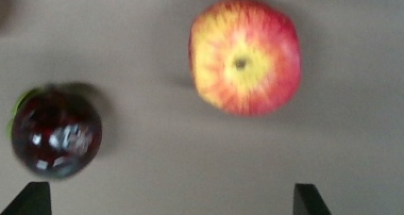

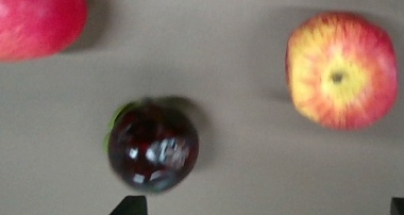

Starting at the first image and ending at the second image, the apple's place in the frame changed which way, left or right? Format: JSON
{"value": "right"}
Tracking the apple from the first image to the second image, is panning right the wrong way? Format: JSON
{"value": "no"}
